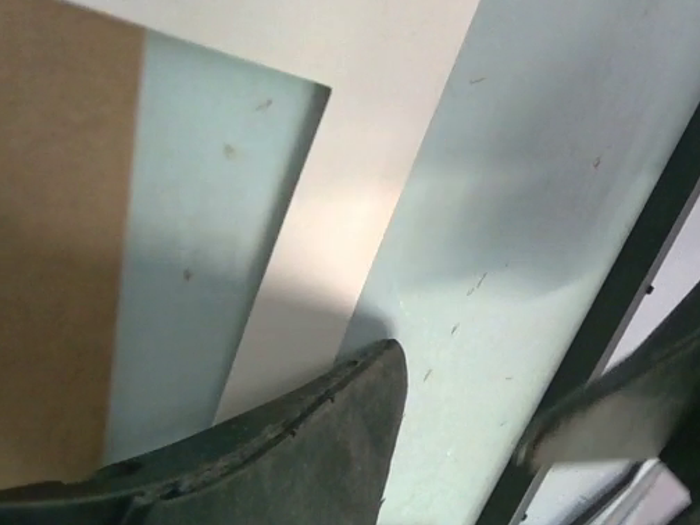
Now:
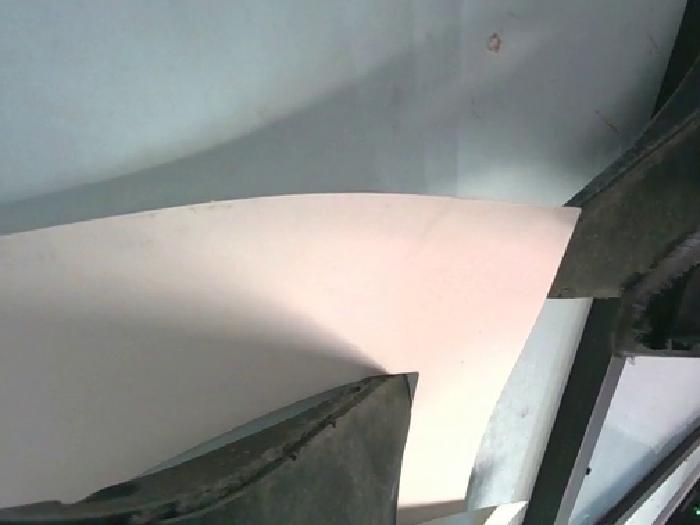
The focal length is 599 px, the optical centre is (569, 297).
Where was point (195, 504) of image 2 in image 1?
on the gripper
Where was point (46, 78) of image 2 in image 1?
[437, 143]
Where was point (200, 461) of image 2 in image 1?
on the gripper
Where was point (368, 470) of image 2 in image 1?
on the gripper
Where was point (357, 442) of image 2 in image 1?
on the gripper
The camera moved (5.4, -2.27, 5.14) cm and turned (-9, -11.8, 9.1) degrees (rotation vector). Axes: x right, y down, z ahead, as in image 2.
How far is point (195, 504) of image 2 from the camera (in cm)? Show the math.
In image 1: it moves with the camera, so can't triangulate
Estimated depth: about 6.8 cm
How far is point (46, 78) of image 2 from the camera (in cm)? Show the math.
In image 1: (437, 143)
Lens distortion: small
Corrected for the turn = (437, 143) rotated by (9, 11.8, -9.1) degrees = (528, 58)
Parallax in x = 528 - 46 = 482 px
Pixels from centre = 528 - 569 = -41 px
Depth = (focal length * move right - pixels from centre * move ahead) / parallax = (599 * 5.4 - (-41) * 5.14) / 482 = (3234.6 - (-210.74)) / 482 = 3445.34 / 482 = 7.1 cm
